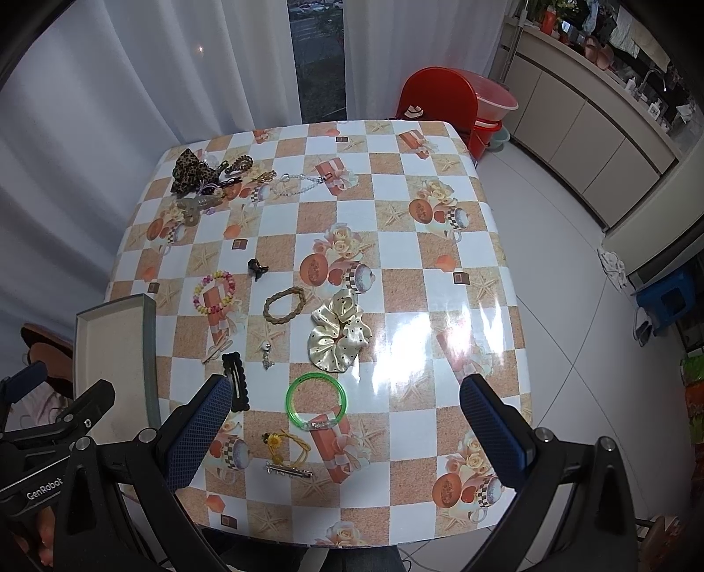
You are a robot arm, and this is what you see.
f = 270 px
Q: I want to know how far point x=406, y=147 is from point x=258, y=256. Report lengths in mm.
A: 369 millimetres.
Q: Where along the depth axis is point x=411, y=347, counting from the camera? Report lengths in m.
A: 0.348 metres.
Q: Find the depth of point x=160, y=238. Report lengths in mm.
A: 421 millimetres.
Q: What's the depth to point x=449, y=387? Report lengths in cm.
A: 32.7 centimetres.
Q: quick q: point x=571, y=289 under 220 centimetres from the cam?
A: Yes.
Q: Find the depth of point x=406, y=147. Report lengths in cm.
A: 48.6 centimetres.
